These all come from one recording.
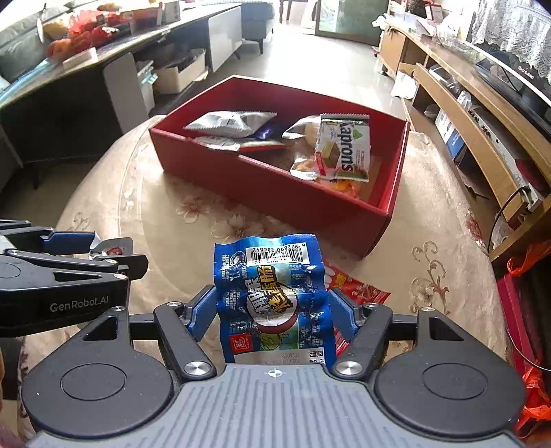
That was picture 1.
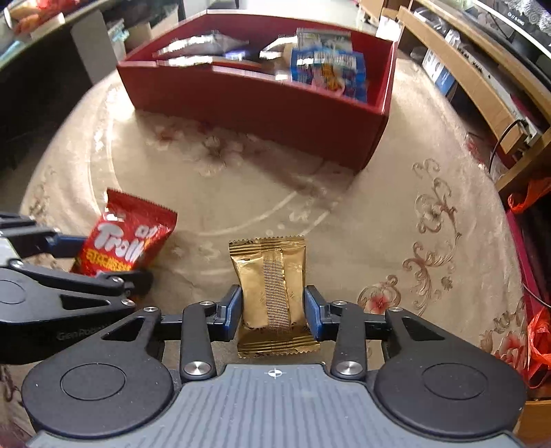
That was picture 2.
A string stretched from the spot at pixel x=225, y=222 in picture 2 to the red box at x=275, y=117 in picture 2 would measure 97 millimeters.
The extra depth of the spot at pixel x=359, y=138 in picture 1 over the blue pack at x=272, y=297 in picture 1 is 125 millimeters.
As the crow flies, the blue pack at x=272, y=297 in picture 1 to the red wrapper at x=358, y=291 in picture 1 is 107 millimeters.
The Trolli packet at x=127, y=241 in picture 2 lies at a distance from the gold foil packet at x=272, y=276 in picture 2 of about 110 millimeters.
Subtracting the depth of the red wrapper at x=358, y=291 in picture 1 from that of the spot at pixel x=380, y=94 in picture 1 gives 927 millimeters.
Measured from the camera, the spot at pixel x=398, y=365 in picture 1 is 53 millimeters away.
